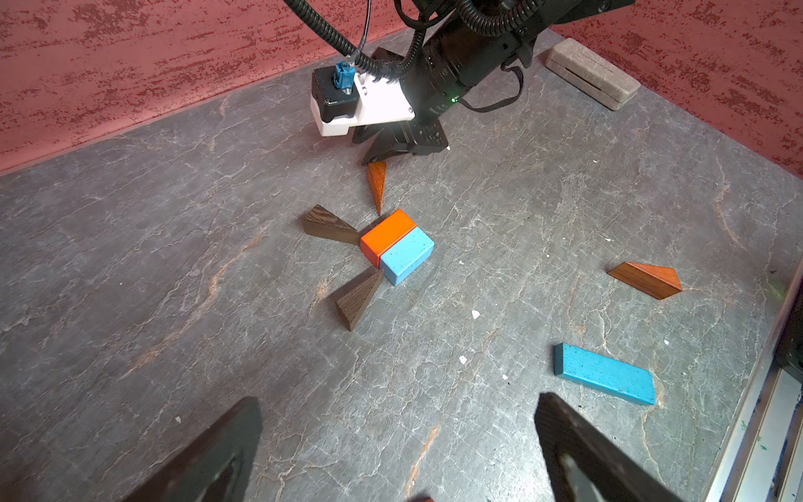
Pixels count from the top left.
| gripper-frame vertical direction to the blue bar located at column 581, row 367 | down |
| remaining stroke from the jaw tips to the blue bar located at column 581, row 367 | 13.7 centimetres |
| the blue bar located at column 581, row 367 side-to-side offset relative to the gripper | right by 18.1 centimetres |
